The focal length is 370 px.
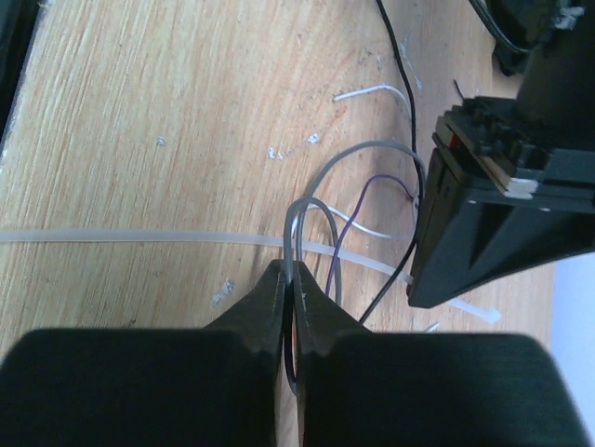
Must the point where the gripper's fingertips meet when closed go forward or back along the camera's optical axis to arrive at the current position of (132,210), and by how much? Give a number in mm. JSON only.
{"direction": "back", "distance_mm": 29}

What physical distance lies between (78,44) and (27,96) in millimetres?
22

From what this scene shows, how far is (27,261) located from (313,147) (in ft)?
0.411

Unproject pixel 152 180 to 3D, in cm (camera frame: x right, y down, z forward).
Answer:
(-5.1, -1.6, 12.5)

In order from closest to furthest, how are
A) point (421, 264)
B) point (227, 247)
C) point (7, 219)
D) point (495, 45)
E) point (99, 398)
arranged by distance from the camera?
point (99, 398) → point (7, 219) → point (227, 247) → point (421, 264) → point (495, 45)

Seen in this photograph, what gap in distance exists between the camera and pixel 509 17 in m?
0.336

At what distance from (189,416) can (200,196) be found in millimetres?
114

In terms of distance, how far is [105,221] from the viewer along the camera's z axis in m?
0.114

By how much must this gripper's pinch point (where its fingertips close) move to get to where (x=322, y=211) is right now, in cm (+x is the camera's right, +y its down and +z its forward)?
(1.7, -2.5, 3.8)

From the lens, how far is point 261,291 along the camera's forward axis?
106mm

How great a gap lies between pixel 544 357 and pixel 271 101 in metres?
0.149

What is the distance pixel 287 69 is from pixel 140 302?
0.118 meters

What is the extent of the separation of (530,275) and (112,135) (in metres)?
0.518

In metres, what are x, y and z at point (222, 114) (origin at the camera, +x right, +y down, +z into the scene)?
(-0.030, -0.044, 0.144)

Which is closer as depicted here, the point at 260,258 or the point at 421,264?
the point at 260,258

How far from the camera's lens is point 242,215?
0.151m

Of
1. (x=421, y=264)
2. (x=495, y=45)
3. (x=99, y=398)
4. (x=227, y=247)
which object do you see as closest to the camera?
(x=99, y=398)

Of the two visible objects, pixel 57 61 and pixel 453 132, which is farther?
pixel 453 132

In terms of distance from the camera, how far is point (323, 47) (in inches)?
7.29

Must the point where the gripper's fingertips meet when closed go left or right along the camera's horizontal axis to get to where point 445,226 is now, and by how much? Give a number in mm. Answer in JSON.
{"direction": "right", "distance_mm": 68}

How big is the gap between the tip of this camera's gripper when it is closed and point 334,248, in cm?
5.1

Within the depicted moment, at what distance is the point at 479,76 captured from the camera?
33.7cm

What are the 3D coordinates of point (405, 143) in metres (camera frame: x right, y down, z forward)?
(0.071, -0.055, 0.245)

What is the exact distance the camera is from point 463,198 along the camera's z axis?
143mm

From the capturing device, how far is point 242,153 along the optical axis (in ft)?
0.495

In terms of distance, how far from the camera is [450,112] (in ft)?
0.560
